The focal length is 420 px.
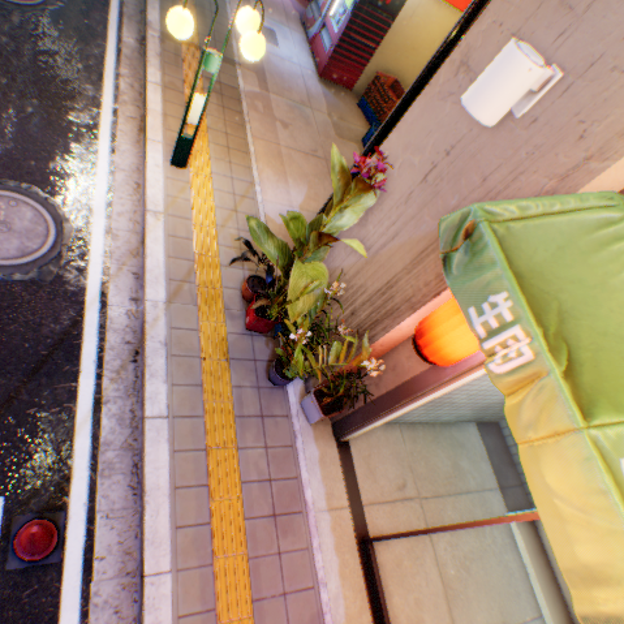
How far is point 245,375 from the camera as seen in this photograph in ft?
15.8

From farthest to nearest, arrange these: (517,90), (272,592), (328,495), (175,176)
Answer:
(175,176) > (328,495) > (272,592) > (517,90)

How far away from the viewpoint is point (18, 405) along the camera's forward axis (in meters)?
3.67

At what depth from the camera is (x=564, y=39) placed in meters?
2.86

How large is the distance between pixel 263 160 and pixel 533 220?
549 centimetres

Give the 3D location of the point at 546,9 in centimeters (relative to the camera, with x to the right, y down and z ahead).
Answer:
(154, -200, 299)

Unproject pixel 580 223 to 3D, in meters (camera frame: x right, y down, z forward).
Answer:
(1.48, -0.48, 2.45)

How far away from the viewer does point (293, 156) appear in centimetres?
759

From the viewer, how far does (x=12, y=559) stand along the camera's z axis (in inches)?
122

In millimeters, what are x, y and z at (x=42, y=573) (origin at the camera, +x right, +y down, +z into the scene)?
(-2203, 2138, 3154)

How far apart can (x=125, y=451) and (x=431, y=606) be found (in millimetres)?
3673

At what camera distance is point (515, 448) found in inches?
249

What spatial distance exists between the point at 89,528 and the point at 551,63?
16.4 feet

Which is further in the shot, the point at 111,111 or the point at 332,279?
the point at 111,111

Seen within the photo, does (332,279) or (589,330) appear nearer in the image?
(589,330)

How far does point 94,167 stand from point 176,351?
2.96 metres

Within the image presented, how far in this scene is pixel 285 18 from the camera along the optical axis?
411 inches

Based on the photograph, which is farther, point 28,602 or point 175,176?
point 175,176

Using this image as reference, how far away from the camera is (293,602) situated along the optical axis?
3.81m

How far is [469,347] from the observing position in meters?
3.19

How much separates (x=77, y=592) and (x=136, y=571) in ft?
1.53

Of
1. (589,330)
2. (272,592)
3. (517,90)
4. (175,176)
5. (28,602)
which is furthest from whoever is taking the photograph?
(175,176)

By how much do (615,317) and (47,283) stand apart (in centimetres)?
496
